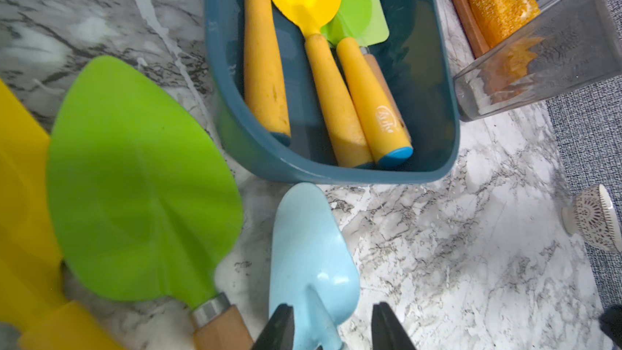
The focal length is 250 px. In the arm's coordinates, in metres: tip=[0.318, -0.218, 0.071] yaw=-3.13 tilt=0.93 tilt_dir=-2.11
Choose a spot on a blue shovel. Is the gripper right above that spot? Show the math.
Blue shovel: pixel (315, 279)
Where the gripper would land: (286, 298)
Offset right in the image ≈ 0.015 m
Offset up in the image ≈ 0.008 m
Image right, in the arm's axes = (cos(yaw), sin(yaw)) = (cos(-3.13), sin(-3.13)) = (-1.000, -0.012)
Image up, in the arm's axes = (-sin(yaw), cos(yaw)) = (0.012, -1.000)
Move = offset right × image right + offset up × image up = 0.015 × (-1.000, -0.012) + 0.008 × (0.012, -1.000) = (-0.015, -0.008) m
Target = tip + move = (0.318, -0.218) + (-0.015, -0.008) = (0.303, -0.226) m
Distance to move = √((-0.015)² + (-0.008)²) = 0.017 m
Lined up (within 0.02 m)? 0.017 < 0.02, so yes
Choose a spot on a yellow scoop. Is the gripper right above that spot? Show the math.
Yellow scoop: pixel (65, 342)
Where the gripper would land: (286, 298)
Offset right in the image ≈ -0.080 m
Offset up in the image ≈ -0.005 m
Image right, in the arm's axes = (cos(yaw), sin(yaw)) = (cos(-3.13), sin(-3.13)) = (-1.000, -0.012)
Image up, in the arm's axes = (-sin(yaw), cos(yaw)) = (0.012, -1.000)
Move = offset right × image right + offset up × image up = -0.080 × (-1.000, -0.012) + (-0.005) × (0.012, -1.000) = (0.080, 0.006) m
Target = tip + move = (0.318, -0.218) + (0.080, 0.006) = (0.398, -0.212) m
Distance to move = √(0.080² + 0.006²) = 0.080 m
Lined up (within 0.02 m)? 0.080 ≥ 0.02, so no
